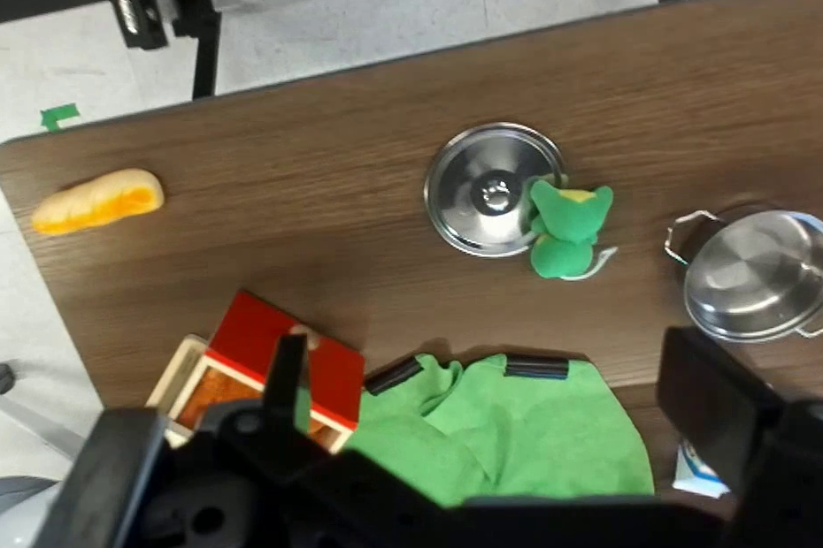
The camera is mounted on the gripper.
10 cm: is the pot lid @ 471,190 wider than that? No
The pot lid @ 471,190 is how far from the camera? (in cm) 46.5
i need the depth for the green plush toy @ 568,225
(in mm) 438
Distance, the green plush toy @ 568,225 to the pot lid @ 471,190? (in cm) 7.3
